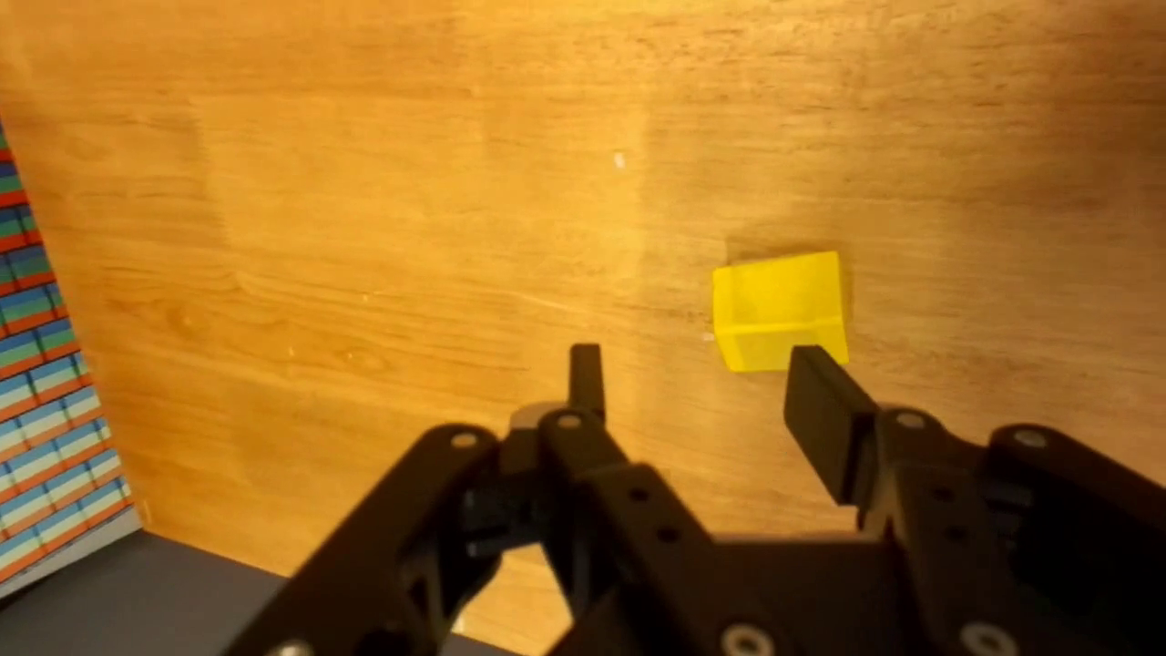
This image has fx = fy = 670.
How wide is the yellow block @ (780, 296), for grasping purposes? Approximately 1.8 in.
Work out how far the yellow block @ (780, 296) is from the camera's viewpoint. Depth: 8.8 in.
